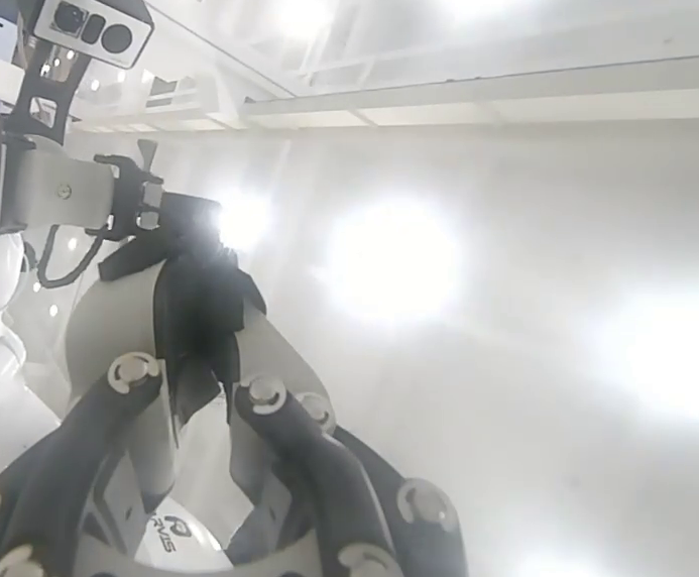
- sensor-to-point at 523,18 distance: 267 cm
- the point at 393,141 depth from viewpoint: 319 cm
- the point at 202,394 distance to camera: 13 cm
